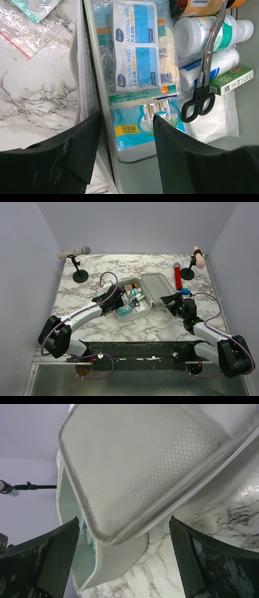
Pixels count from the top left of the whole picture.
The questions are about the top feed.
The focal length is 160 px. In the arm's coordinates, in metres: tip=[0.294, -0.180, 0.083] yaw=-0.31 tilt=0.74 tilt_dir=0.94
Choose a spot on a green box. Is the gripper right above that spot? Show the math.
Green box: at (234, 78)
Going straight down, the gripper lands at: (116, 110)
Error right in the image ~ 0.150 m
Error up in the image ~ 0.034 m
Image right, in the arm's axes = (cos(yaw), sin(yaw)) = (cos(-0.31), sin(-0.31)) = (0.952, -0.305)
Image up, in the arm's axes = (-sin(yaw), cos(yaw)) = (0.305, 0.952)
Move = error right * image right + error up * image up = 0.150 * (0.952, -0.305) + 0.034 * (0.305, 0.952) = (0.153, -0.013) m
Goal = tip + move = (0.294, -0.180) + (0.153, -0.013) = (0.447, -0.193) m
Distance to move = sqrt(0.153**2 + (-0.013)**2) = 0.154 m
Lined up (within 0.02 m)? 0.154 >= 0.02, so no
